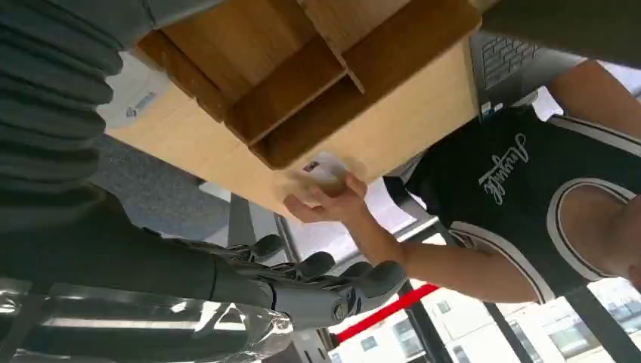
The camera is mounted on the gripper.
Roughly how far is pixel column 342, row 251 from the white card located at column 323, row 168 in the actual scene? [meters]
2.862 m.
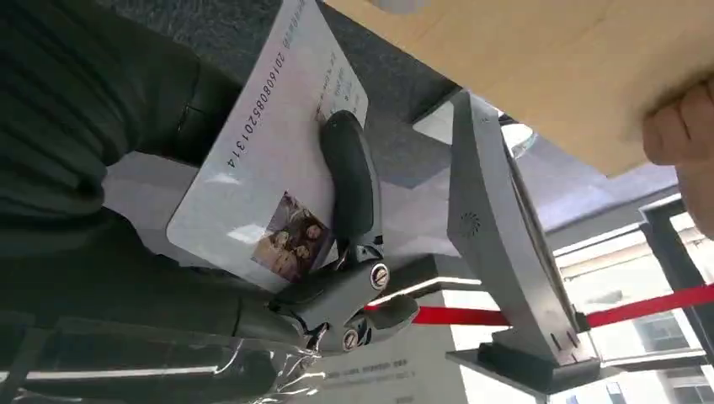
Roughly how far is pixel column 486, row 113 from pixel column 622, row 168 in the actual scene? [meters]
1.039 m.
